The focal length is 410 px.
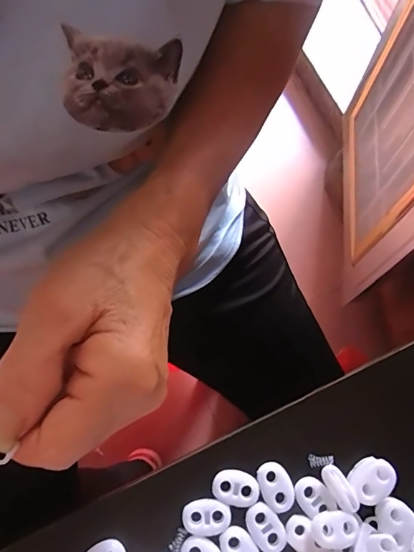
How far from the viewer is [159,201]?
204mm

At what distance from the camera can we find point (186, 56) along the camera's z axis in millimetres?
206

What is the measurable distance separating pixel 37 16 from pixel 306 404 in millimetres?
429

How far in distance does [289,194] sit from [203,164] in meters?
1.065

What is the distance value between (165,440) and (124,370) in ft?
2.635

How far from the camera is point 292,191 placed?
4.066ft

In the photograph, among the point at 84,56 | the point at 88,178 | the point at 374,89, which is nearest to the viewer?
the point at 84,56

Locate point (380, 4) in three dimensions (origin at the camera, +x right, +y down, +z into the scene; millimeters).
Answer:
(605, -941, 1478)

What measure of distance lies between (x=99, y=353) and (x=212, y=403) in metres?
0.787

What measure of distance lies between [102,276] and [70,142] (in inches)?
3.48

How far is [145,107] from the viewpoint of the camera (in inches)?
8.56

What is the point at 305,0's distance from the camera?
0.264 m

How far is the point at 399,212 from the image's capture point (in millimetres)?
714

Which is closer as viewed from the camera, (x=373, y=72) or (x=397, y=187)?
(x=397, y=187)

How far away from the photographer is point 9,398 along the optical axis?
0.501ft

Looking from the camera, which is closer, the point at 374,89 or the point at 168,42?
the point at 168,42

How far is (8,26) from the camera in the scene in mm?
181

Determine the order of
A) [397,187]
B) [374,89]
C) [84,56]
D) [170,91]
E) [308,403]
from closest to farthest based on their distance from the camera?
[84,56] < [170,91] < [308,403] < [397,187] < [374,89]

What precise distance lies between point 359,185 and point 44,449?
34.91 inches

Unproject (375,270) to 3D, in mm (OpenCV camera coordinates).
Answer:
(428, -13, 1041)

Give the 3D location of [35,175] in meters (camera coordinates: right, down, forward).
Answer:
(-0.095, -0.055, 0.232)

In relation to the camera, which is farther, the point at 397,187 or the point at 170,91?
the point at 397,187

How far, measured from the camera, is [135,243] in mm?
189
